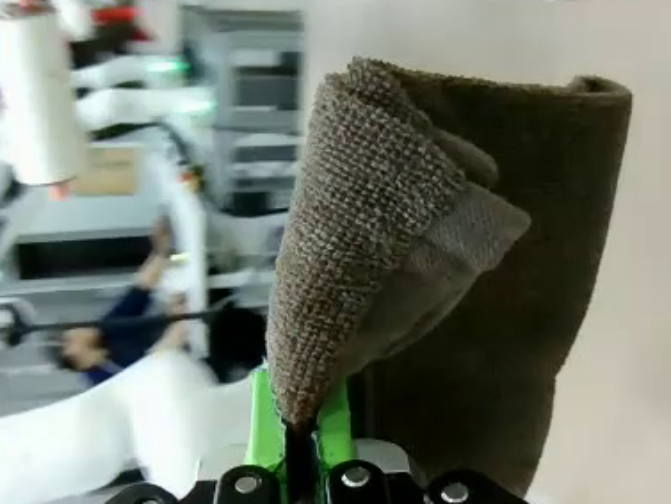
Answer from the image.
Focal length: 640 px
From the viewpoint of this photo, the spot at (82, 269) is 532 cm away.
As the crow flies, the cloth seen at (454, 253) to the spot at (392, 9) is 50 cm.
Taking depth into account, the spot at (25, 278) and the spot at (525, 389) are 553 cm apart.
As the crow flies, the spot at (242, 362) to the spot at (82, 269) is 330 cm.
Relative to the camera, the cloth seen at (454, 253) sits at a depth of 12 cm.
The 3D distance between the spot at (168, 405) and the spot at (401, 232) comes to 62 cm.
